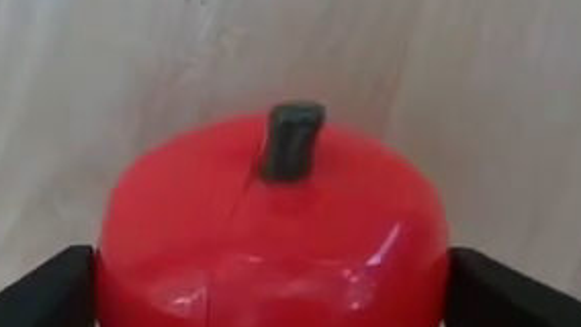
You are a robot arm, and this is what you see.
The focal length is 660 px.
The distance from the camera to the red round fruit @ column 266, row 305 is 3 in.
From the lens, the spot at pixel column 577, row 207 is about 5 in away.
The spot at pixel column 148, row 19 has a depth from the camera of 5 in.
The z-distance from the camera to the spot at pixel column 447, row 189 is 5 in.
In this image, the depth of the spot at pixel column 453, row 178 is roughly 5 in.
